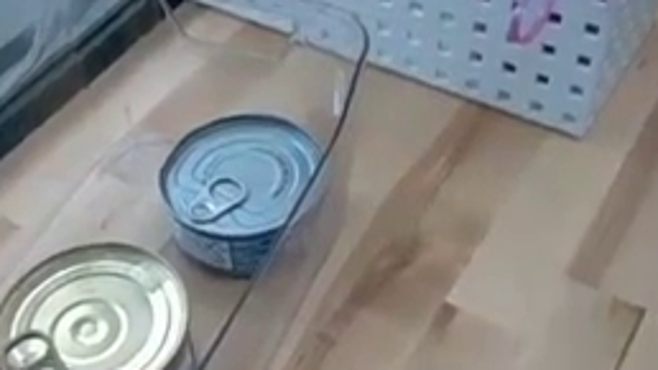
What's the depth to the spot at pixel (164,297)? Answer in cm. roughly 36.0cm
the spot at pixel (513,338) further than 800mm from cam nope
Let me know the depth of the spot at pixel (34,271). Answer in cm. roughly 37.1cm
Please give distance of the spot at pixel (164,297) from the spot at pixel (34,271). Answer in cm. roughly 6.3cm
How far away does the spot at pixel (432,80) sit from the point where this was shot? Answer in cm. roughly 51.3cm
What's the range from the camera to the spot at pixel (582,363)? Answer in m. roughly 0.379m
